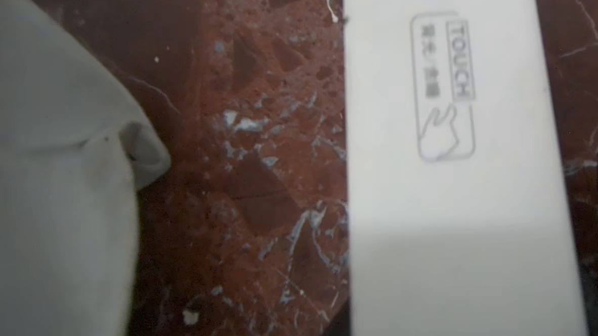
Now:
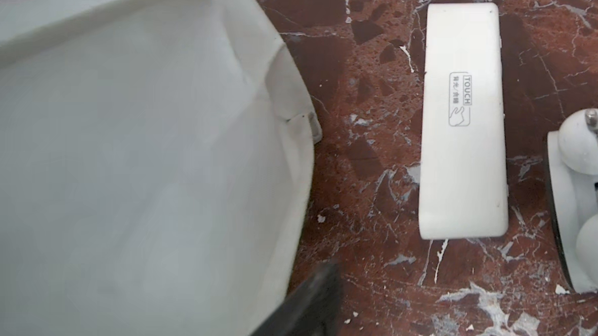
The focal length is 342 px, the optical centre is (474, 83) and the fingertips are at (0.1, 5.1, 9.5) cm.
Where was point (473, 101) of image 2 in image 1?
[479, 88]
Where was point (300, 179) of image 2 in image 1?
[106, 287]
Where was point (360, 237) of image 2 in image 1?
out of view
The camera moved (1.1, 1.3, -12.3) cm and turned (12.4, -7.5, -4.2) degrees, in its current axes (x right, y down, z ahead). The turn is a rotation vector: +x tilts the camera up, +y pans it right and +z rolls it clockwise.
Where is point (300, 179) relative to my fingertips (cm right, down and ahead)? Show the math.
In image 1: (106, 287)
Lens distortion: small
Corrected for the turn = (106, 287) rotated by (-12.4, 7.5, 4.2) degrees = (131, 337)
Parallax in x = 131 − 300 = -169 px
Pixels from centre = 131 − 474 = -343 px
Depth = (focal length × move right − pixels from centre × move ahead) ÷ parallax = (342 × 1.1 − (-343) × (-12.3)) ÷ (-169) = (376.2 − 4218.9) ÷ (-169) = -3842.7 ÷ (-169) = 22.7 cm
Right of the camera ≈ -11.6 cm
Down from the camera ≈ 6.0 cm
From the fingertips = (right, down, depth) − fingertips = (-11.6, 6.0, 22.7) − (0.1, 5.1, 9.5) = (-11.7, 0.9, 13.2) cm
Between the fingers? no
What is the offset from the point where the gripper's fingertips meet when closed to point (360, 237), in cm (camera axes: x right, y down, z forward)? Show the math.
In image 1: out of view, so can't triangulate
Depth ≈ 24.1 cm
Right of the camera ≈ -8.0 cm
Down from the camera ≈ 10.1 cm
From the fingertips = (right, down, depth) − fingertips = (-8.0, 10.1, 24.1) − (0.1, 5.1, 9.5) = (-8.1, 5.0, 14.6) cm
Between the fingers? no
